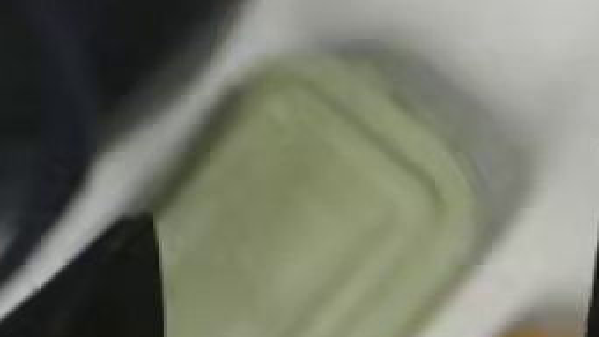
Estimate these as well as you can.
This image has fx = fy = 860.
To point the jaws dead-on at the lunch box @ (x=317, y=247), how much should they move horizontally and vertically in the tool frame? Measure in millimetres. Left by 17 millimetres, down by 102 millimetres.
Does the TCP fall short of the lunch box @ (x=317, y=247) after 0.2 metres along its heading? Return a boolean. False
